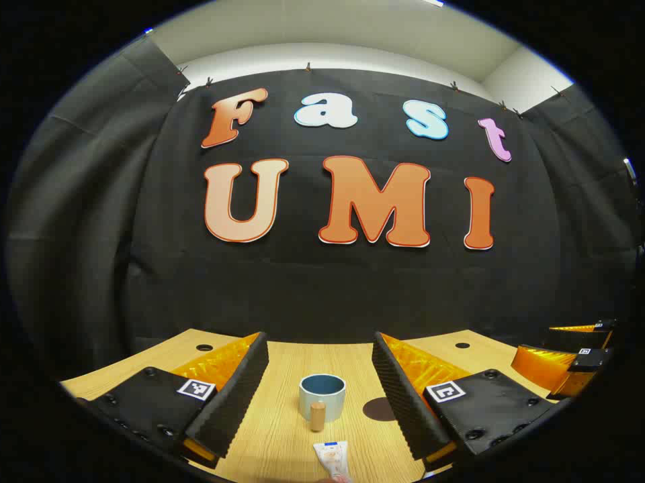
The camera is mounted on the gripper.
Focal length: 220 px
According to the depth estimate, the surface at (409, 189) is 67.6 cm from the camera.
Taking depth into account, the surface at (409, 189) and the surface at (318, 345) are 68.7 cm apart.
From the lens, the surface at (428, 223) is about 68.5 cm away.
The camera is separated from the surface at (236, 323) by 67.6 cm.
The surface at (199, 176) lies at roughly 69.4 cm from the camera.
